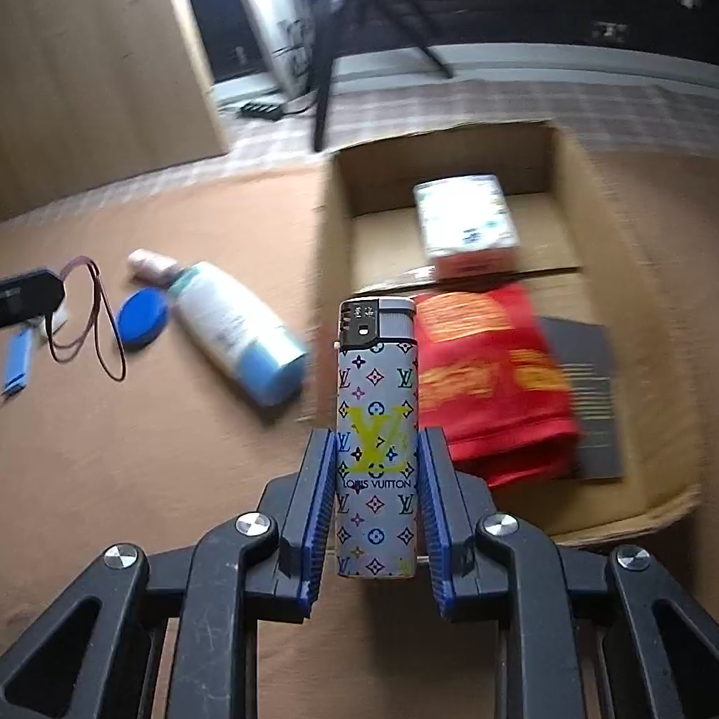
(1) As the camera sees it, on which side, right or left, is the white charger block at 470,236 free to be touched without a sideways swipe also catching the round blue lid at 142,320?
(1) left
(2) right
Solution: (2) right
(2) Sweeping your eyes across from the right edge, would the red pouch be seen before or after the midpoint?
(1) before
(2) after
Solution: (1) before
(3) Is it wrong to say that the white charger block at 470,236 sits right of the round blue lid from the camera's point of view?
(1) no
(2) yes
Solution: (1) no
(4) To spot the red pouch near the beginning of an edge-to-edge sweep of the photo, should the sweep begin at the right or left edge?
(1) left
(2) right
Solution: (2) right
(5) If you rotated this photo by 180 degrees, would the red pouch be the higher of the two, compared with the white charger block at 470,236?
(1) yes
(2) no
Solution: (1) yes
